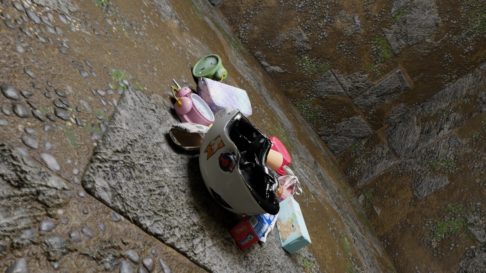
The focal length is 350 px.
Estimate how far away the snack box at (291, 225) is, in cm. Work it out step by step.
Edge pixels: (282, 200), (298, 250)
True size ≈ 16.2 cm
Size in pixels = √((298 − 282)² + (250 − 200)²) = 52 px
Depth = focal length × true size ÷ size in pixels = 350 × 16.2 ÷ 52 = 109.0 cm
